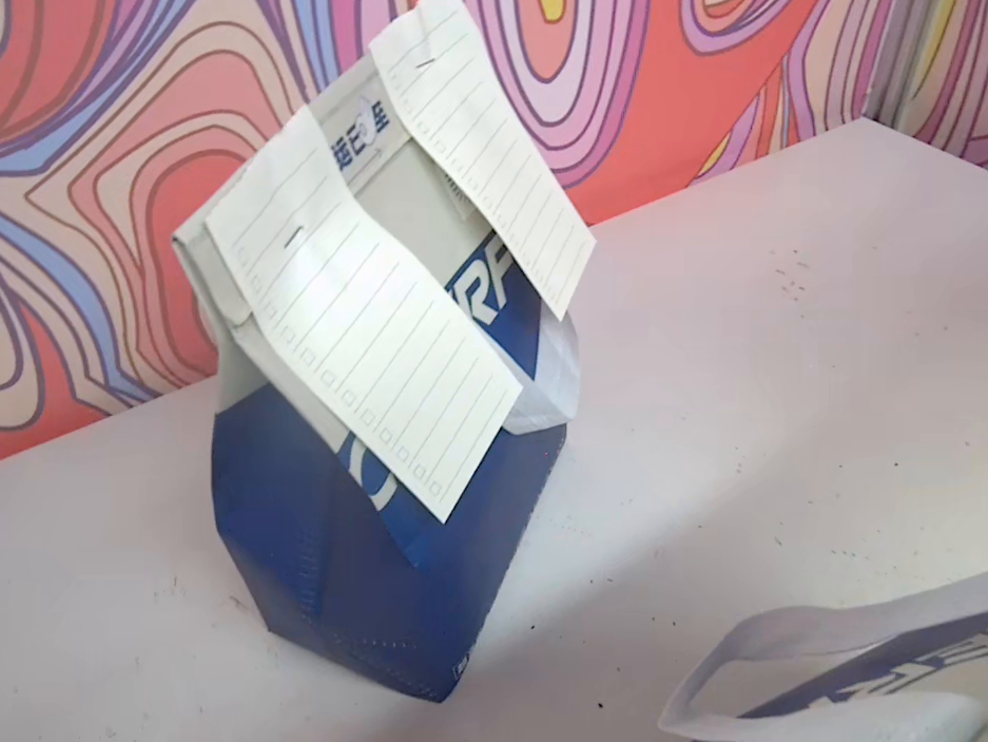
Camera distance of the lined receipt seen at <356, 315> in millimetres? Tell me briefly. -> The lined receipt seen at <356, 315> appears at a camera distance of 262 millimeters.
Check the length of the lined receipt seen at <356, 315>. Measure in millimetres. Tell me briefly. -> Judging from the image, the lined receipt seen at <356, 315> is about 135 millimeters long.
